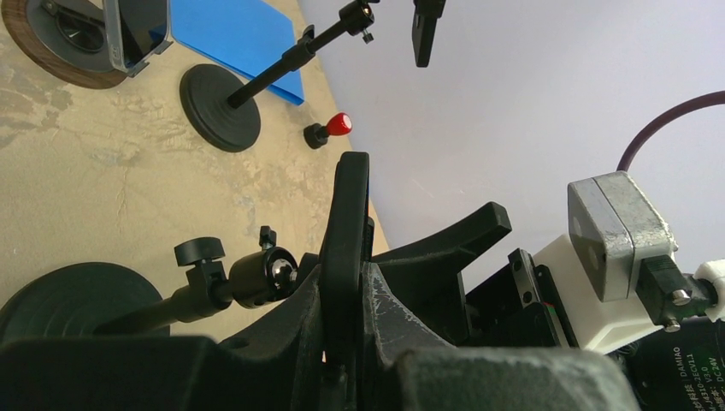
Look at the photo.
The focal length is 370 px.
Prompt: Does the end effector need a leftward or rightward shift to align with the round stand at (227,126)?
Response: Left.

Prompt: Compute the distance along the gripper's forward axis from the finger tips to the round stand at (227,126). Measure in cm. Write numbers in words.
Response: Twenty-nine centimetres.

